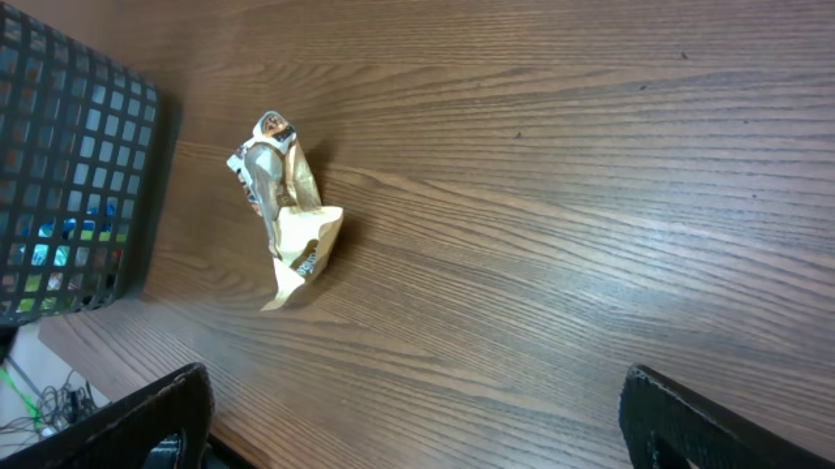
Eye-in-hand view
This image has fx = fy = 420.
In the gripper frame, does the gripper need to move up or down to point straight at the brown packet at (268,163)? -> down
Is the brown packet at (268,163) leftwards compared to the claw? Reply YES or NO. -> YES
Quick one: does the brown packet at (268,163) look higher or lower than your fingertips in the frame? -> higher
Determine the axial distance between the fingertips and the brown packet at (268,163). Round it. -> 33 cm
